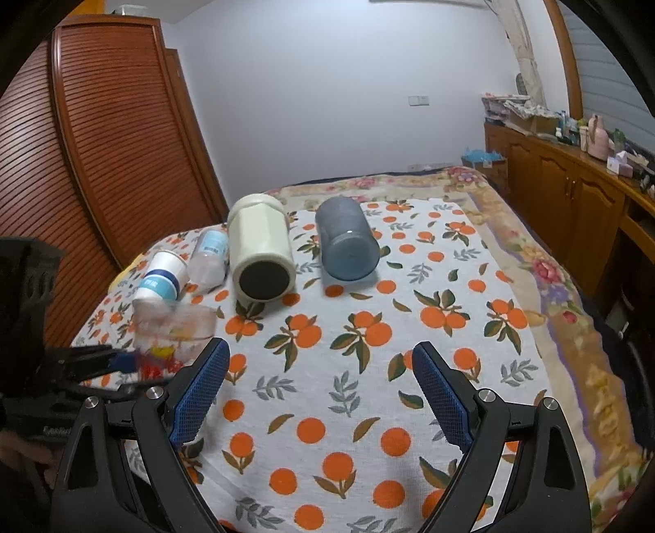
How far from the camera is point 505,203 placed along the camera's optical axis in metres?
0.818

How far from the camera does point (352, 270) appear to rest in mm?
266

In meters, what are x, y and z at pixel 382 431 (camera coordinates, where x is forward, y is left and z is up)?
(0.145, -0.043, -0.110)

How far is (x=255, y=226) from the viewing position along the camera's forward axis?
10.78 inches

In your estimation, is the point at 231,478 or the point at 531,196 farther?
the point at 531,196

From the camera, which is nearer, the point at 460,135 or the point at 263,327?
the point at 263,327

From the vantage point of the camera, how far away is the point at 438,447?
123mm

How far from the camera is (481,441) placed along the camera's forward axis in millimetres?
48

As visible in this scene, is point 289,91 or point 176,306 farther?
point 289,91

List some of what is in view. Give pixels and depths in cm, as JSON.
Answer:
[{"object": "orange-print cloth", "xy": [369, 369], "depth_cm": 18.8}]

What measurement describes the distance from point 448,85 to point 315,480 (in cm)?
239.1

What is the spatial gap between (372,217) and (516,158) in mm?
1671

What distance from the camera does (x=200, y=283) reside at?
32.2 centimetres

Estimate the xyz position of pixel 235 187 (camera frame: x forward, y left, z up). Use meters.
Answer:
(2.335, 0.857, 0.838)

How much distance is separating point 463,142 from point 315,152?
4.383 ft

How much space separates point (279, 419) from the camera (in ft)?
0.549

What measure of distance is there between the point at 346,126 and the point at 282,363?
2.106 metres

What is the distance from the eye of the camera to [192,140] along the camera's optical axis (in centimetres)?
115.1
